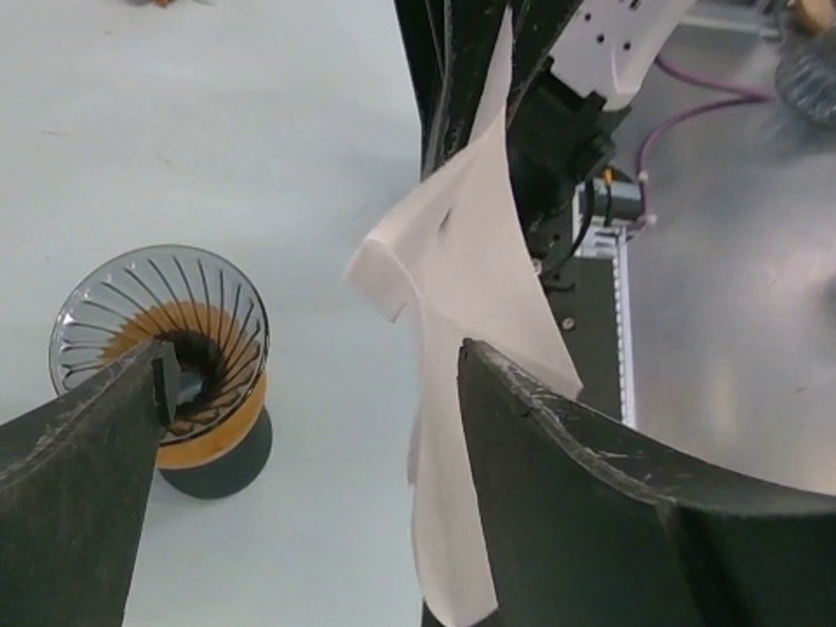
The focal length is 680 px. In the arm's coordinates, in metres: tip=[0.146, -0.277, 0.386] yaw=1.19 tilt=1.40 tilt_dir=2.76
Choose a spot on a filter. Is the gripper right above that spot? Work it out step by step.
Filter: at (176, 295)
Where the gripper would land: (324, 568)
Gap right in the picture: about -0.081 m
Gap up in the picture: about 0.124 m
Picture right, in the arm's axes = (cos(yaw), sin(yaw)) = (cos(1.19), sin(1.19)) = (0.372, 0.928)
Picture up, in the arm's axes = (-sin(yaw), cos(yaw)) = (-0.928, 0.372)
Move = gap right * picture right + gap up * picture up = -0.081 * (0.372, 0.928) + 0.124 * (-0.928, 0.372) = (-0.145, -0.029) m
Target = tip + move = (0.146, -0.277) + (-0.145, -0.029) = (0.001, -0.306) m
Length of the move = sqrt((-0.145)^2 + (-0.029)^2) = 0.148 m
Lined up (within 0.02 m)? 0.148 >= 0.02, so no
